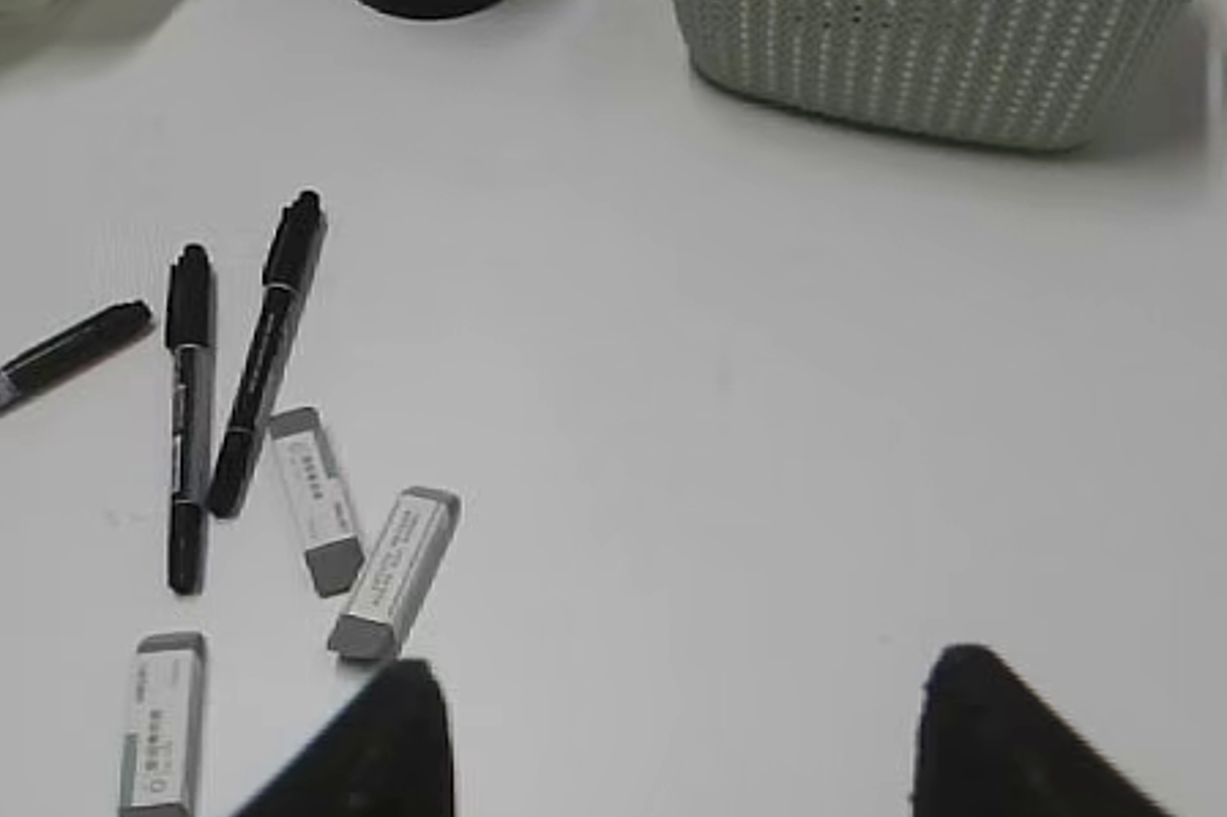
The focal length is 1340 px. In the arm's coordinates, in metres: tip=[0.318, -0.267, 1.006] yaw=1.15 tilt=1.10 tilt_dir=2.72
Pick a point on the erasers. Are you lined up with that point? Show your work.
Erasers: pixel (394, 566)
Where the gripper would land if lowered vertically: below the picture
Offset right in the picture ≈ -0.078 m
Offset up in the picture ≈ 0.157 m
Picture right, in the arm's axes = (cos(yaw), sin(yaw)) = (cos(1.15), sin(1.15)) = (0.408, 0.913)
Picture up, in the arm's axes = (-sin(yaw), cos(yaw)) = (-0.913, 0.408)
Move = offset right * picture right + offset up * picture up = -0.078 * (0.408, 0.913) + 0.157 * (-0.913, 0.408) = (-0.175, -0.007) m
Target = tip + move = (0.318, -0.267) + (-0.175, -0.007) = (0.143, -0.274) m
Length of the move = sqrt((-0.175)^2 + (-0.007)^2) = 0.175 m
Lined up (within 0.02 m)? 0.175 >= 0.02, so no
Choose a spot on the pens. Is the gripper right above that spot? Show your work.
Pens: pixel (266, 340)
Where the gripper would land if lowered vertically: below the picture
Offset right in the picture ≈ -0.128 m
Offset up in the picture ≈ 0.242 m
Picture right, in the arm's axes = (cos(yaw), sin(yaw)) = (cos(1.15), sin(1.15)) = (0.408, 0.913)
Picture up, in the arm's axes = (-sin(yaw), cos(yaw)) = (-0.913, 0.408)
Move = offset right * picture right + offset up * picture up = -0.128 * (0.408, 0.913) + 0.242 * (-0.913, 0.408) = (-0.273, -0.018) m
Target = tip + move = (0.318, -0.267) + (-0.273, -0.018) = (0.045, -0.285) m
Length of the move = sqrt((-0.273)^2 + (-0.018)^2) = 0.274 m
Lined up (within 0.02 m)? 0.274 >= 0.02, so no
